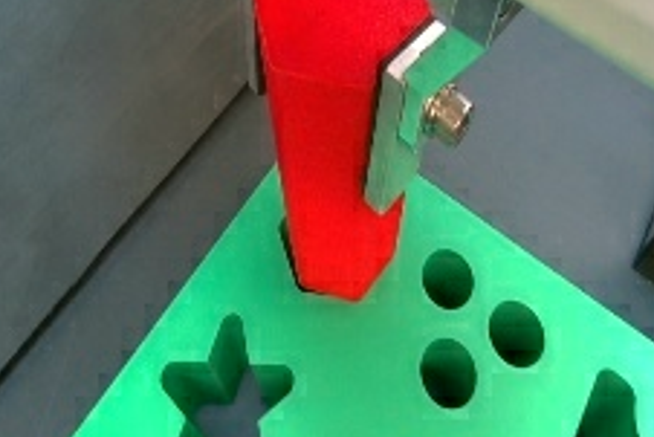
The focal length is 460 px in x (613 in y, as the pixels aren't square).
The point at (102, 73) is 52 millimetres above the work surface.
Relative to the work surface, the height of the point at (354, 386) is 49 millimetres.
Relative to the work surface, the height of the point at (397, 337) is 49 millimetres.
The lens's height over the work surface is 231 millimetres.
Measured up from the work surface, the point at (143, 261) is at 0 millimetres.
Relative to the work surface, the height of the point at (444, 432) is 50 millimetres.
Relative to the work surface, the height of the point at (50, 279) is 15 millimetres.
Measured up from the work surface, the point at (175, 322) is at 49 millimetres.
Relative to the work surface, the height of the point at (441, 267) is 40 millimetres.
